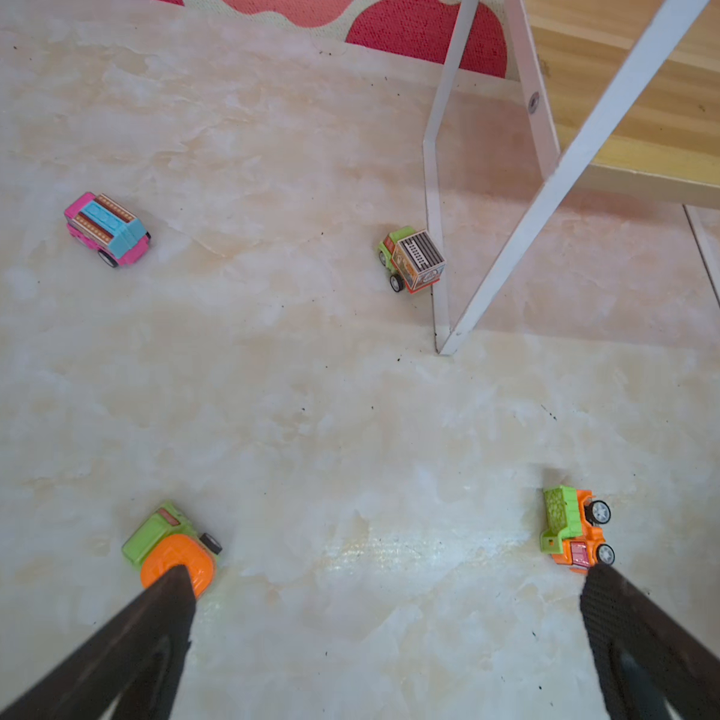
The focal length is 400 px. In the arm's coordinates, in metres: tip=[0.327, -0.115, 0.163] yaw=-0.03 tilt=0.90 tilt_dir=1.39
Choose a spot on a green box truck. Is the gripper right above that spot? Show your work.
Green box truck: at (411, 258)
Where the gripper would land: (337, 561)
Error right in the picture ≈ 0.041 m
Error up in the picture ≈ 0.176 m
Picture right, in the arm's axes = (cos(yaw), sin(yaw)) = (cos(-0.03), sin(-0.03)) = (1.000, -0.030)
Picture up, in the arm's axes = (-sin(yaw), cos(yaw)) = (0.030, 1.000)
Move = error right × picture right + error up × picture up = 0.041 × (1.000, -0.030) + 0.176 × (0.030, 1.000) = (0.046, 0.175) m
Target = tip + move = (0.327, -0.115) + (0.046, 0.175) = (0.373, 0.060) m
Distance to move = √(0.046² + 0.175²) = 0.181 m
Lined up (within 0.02 m)? 0.181 ≥ 0.02, so no
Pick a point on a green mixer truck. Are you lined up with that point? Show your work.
Green mixer truck: at (171, 542)
Where the gripper would land: (337, 561)
Error right in the picture ≈ -0.080 m
Error up in the picture ≈ 0.010 m
Picture right, in the arm's axes = (cos(yaw), sin(yaw)) = (cos(-0.03), sin(-0.03)) = (1.000, -0.030)
Picture up, in the arm's axes = (-sin(yaw), cos(yaw)) = (0.030, 1.000)
Move = error right × picture right + error up × picture up = -0.080 × (1.000, -0.030) + 0.010 × (0.030, 1.000) = (-0.080, 0.012) m
Target = tip + move = (0.327, -0.115) + (-0.080, 0.012) = (0.247, -0.103) m
Distance to move = √((-0.080)² + 0.012²) = 0.081 m
Lined up (within 0.02 m)? 0.081 ≥ 0.02, so no
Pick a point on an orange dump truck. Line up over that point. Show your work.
Orange dump truck: at (573, 527)
Where the gripper would land: (337, 561)
Error right in the picture ≈ 0.139 m
Error up in the picture ≈ 0.015 m
Picture right, in the arm's axes = (cos(yaw), sin(yaw)) = (cos(-0.03), sin(-0.03)) = (1.000, -0.030)
Picture up, in the arm's axes = (-sin(yaw), cos(yaw)) = (0.030, 1.000)
Move = error right × picture right + error up × picture up = 0.139 × (1.000, -0.030) + 0.015 × (0.030, 1.000) = (0.139, 0.011) m
Target = tip + move = (0.327, -0.115) + (0.139, 0.011) = (0.466, -0.104) m
Distance to move = √(0.139² + 0.011²) = 0.139 m
Lined up before the move (within 0.02 m)? 0.139 ≥ 0.02, so no
